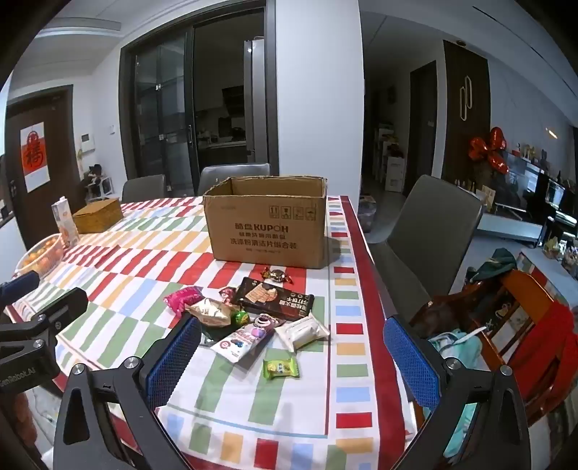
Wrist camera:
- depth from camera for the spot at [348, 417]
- From the lens, the spot at [348, 417] is about 19 centimetres away.
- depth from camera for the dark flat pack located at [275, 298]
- From the lens, the dark flat pack located at [275, 298] is about 34 centimetres away.
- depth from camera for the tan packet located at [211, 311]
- From the lens, the tan packet located at [211, 311] is about 27 centimetres away.
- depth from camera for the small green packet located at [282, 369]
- From the lens, the small green packet located at [282, 369] is about 24 centimetres away.
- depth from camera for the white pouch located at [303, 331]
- From the lens, the white pouch located at [303, 331] is about 28 centimetres away.
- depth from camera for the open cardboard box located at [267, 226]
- From the lens, the open cardboard box located at [267, 226] is about 40 centimetres away.
